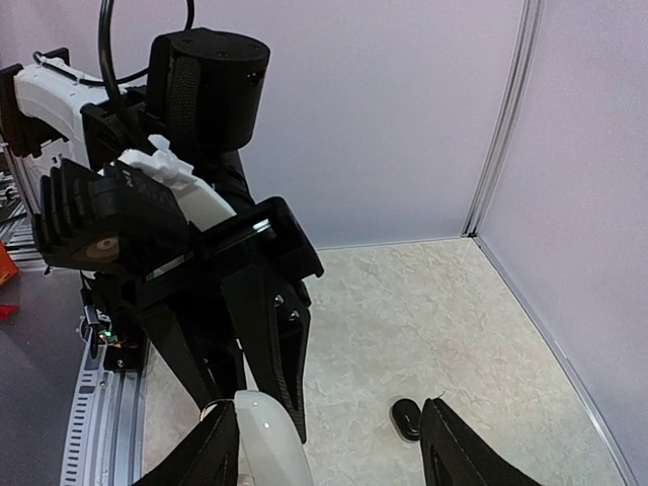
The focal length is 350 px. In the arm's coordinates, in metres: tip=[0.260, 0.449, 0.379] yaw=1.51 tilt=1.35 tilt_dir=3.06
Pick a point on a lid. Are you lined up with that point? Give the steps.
Lid: at (266, 433)
Going straight down, the gripper lands: below the picture
Error right in the picture ~ -0.019 m
Error up in the picture ~ -0.001 m
Picture right, in the arm's axes = (cos(yaw), sin(yaw)) = (cos(1.51), sin(1.51)) = (0.061, 0.998)
Picture up, in the arm's axes = (-sin(yaw), cos(yaw)) = (-0.998, 0.061)
Move = error right * picture right + error up * picture up = -0.019 * (0.061, 0.998) + (-0.001) * (-0.998, 0.061) = (0.000, -0.019) m
Goal = tip + move = (0.260, 0.449) + (0.000, -0.019) = (0.260, 0.430) m
Length of the move = sqrt(0.000**2 + (-0.019)**2) = 0.019 m
Lined up (within 0.02 m)? 0.019 < 0.02, so yes
